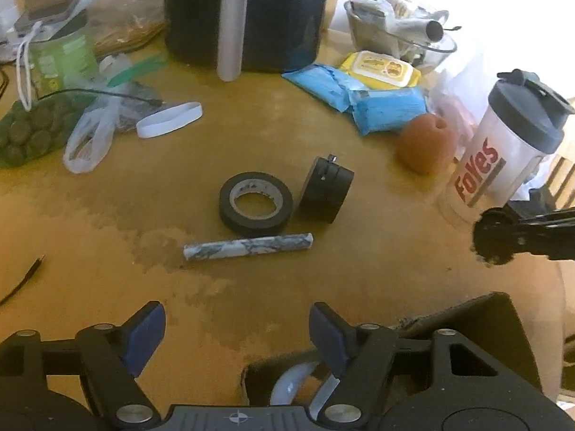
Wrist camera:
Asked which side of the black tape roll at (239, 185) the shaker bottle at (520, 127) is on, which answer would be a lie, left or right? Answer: left
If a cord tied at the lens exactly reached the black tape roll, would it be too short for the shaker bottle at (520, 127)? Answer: no
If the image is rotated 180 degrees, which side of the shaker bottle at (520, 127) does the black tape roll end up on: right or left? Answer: right
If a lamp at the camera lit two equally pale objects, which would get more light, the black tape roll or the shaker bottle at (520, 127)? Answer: the shaker bottle
